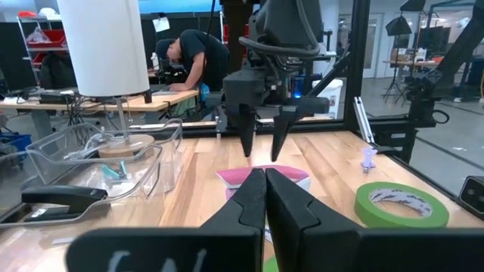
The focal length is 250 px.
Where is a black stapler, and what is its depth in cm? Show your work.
Pixel: (74, 196)
Endpoints: (63, 185), (66, 218)
Span in pixels = sqrt((66 - 63)^2 + (218 - 185)^2) = 33 px
Actual span ≈ 5.5 cm
Distance from the camera = focal length * actual span / span in pixels = 250 * 5.5 / 33 = 41.7 cm
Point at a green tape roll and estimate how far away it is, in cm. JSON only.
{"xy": [375, 192], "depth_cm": 40.8}
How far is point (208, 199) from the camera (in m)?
0.454
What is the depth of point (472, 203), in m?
0.374
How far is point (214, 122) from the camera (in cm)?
88.1
